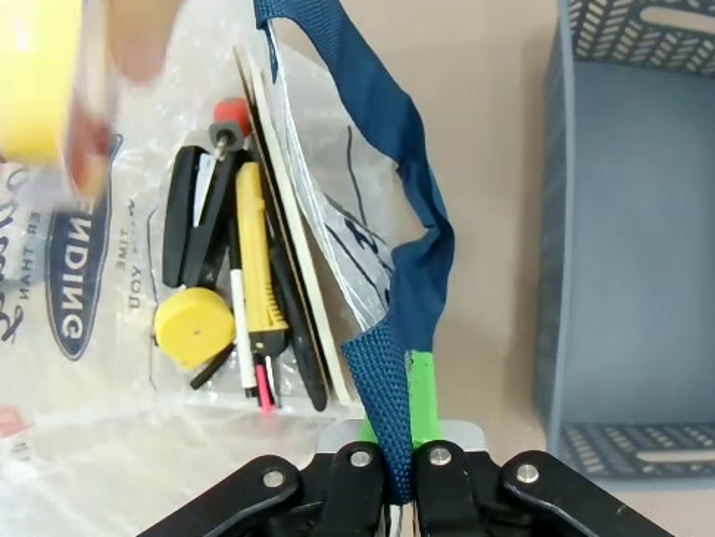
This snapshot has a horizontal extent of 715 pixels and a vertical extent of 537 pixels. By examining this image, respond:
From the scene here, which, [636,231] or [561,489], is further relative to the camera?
[636,231]

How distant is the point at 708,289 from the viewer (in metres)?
0.359

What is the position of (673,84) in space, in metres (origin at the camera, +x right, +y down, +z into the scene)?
(0.264, -0.151, 0.374)

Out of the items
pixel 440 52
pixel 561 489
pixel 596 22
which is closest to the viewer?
pixel 561 489

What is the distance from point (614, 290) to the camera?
371mm

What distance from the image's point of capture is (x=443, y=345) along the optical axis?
38.9 cm

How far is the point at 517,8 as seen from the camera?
40.2cm

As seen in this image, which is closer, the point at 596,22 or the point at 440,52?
the point at 596,22

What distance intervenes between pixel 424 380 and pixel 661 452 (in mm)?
280

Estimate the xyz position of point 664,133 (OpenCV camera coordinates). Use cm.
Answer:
(24.8, -10.7, 37.3)

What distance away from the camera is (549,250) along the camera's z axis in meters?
0.325

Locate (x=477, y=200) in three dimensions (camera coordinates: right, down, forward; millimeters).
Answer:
(91, -51, 395)

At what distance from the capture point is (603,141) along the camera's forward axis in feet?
1.247

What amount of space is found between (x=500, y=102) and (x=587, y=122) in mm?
71

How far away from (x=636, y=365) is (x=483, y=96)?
0.241m

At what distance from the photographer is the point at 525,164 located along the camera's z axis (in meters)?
0.392

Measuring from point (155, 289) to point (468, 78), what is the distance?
285mm

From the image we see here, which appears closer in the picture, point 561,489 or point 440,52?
point 561,489

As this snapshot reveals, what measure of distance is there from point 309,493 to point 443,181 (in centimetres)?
32.7

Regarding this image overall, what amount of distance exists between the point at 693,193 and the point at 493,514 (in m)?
0.379

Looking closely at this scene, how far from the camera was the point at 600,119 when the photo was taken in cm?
38.1

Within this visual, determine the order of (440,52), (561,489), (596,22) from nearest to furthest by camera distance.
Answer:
(561,489), (596,22), (440,52)

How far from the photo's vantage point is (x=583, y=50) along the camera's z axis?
1.161 ft
